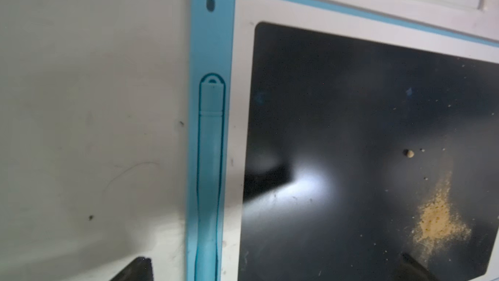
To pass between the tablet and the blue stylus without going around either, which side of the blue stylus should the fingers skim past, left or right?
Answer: right
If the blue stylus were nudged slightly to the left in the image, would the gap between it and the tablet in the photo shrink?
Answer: no
